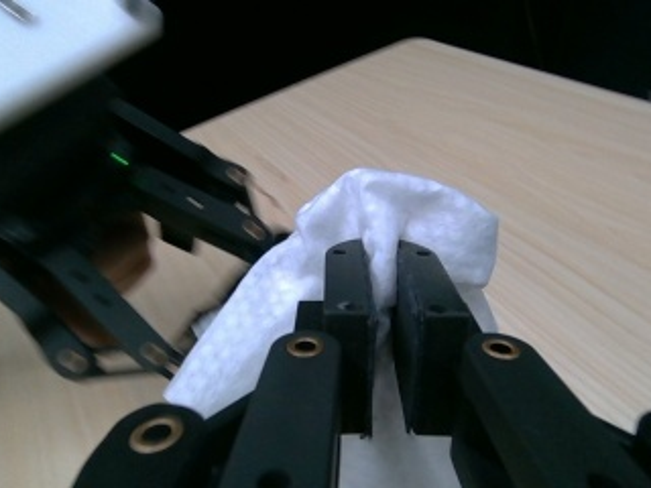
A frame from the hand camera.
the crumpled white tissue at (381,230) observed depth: 100 millimetres
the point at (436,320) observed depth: 71 millimetres
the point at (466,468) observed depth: 69 millimetres
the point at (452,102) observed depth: 458 millimetres
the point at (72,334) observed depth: 134 millimetres
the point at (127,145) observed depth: 159 millimetres
